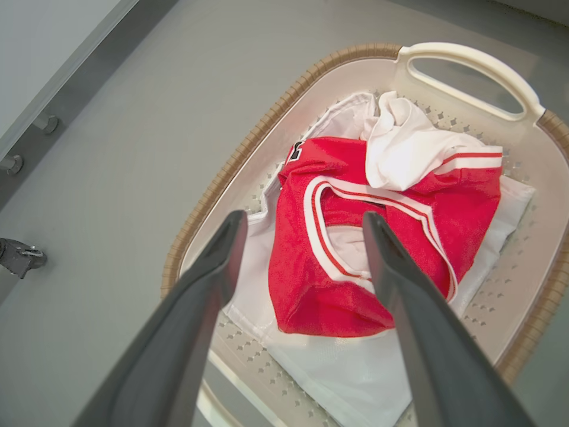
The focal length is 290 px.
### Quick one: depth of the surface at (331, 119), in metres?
I'd estimate 0.312 metres.

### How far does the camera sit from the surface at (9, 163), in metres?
The surface at (9, 163) sits about 0.539 metres away.

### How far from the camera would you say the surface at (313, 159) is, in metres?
The surface at (313, 159) sits about 0.275 metres away.

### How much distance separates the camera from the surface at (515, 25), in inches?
Close to 15.4 inches.

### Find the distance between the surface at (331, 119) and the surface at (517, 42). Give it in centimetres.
They're about 32.0 centimetres apart.

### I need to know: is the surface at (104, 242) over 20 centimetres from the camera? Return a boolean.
true

